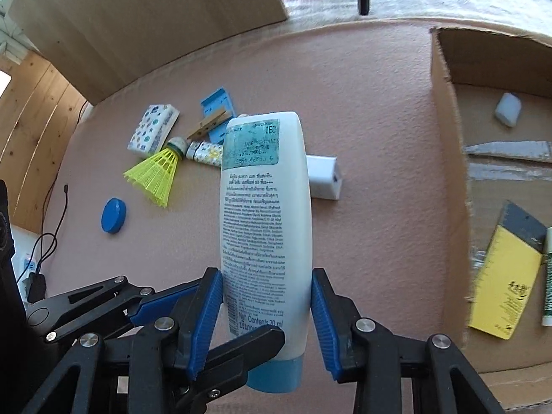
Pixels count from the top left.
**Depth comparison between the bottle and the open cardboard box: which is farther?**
open cardboard box

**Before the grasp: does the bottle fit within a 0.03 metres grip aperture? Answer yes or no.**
no

